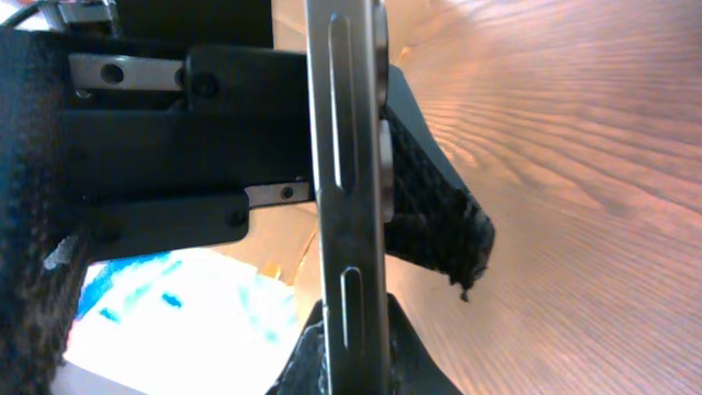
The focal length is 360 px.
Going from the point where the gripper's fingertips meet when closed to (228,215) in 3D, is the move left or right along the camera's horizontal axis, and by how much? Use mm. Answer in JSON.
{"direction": "left", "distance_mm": 41}

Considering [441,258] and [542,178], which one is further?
[542,178]

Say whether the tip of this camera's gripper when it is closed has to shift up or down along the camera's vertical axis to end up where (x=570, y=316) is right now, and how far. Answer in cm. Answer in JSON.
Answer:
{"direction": "down", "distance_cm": 4.6}

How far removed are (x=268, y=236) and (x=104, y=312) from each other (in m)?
0.45

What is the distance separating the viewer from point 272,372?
1021 mm

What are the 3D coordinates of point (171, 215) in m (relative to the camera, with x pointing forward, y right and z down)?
(0.114, -0.057, 0.006)

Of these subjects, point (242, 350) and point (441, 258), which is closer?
point (441, 258)

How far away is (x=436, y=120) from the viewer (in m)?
0.55

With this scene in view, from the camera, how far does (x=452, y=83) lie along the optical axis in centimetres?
55.0

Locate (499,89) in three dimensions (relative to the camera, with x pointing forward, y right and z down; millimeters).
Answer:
(424, 182, -127)

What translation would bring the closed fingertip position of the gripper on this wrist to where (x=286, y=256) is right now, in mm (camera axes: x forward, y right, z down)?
(853, -162, 126)

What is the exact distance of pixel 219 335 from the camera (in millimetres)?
976

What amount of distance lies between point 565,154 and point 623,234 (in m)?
0.09

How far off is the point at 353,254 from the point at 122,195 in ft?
0.29

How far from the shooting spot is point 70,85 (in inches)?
3.92

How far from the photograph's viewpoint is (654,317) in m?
0.19

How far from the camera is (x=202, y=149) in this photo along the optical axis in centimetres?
11.6

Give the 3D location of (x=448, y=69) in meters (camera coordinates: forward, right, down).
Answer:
(0.585, 0.165, -0.208)

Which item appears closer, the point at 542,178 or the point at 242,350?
the point at 542,178

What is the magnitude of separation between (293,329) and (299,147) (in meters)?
0.97

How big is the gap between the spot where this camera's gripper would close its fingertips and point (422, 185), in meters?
0.04

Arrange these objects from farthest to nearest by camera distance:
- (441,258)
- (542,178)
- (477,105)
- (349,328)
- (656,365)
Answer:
(477,105) > (542,178) > (656,365) > (441,258) > (349,328)

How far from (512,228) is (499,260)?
0.03 metres

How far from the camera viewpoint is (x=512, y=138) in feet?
1.19

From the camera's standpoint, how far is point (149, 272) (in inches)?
35.62

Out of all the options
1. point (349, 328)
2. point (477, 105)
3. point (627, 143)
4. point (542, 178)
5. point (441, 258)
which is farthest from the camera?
point (477, 105)

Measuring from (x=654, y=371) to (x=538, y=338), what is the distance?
7.1 cm
